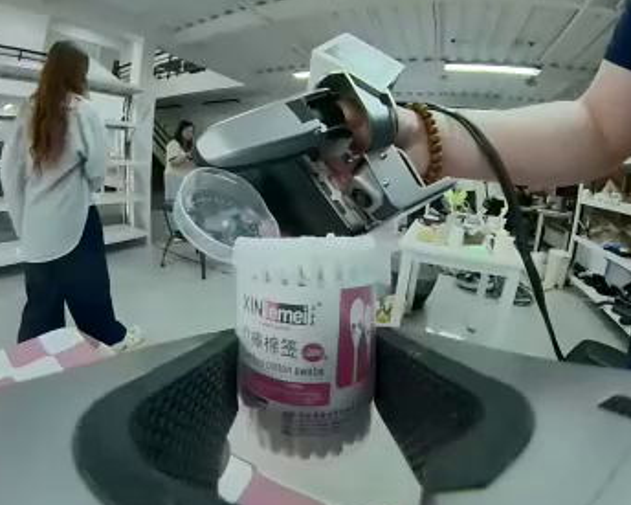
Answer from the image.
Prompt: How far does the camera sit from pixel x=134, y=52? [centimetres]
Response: 258 centimeters

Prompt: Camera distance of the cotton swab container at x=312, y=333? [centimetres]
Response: 9 centimeters

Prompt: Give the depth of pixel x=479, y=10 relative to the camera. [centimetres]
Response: 199 centimeters

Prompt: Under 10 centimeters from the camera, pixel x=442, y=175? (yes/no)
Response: No

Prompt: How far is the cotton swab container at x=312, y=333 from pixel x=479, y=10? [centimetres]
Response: 362 centimeters

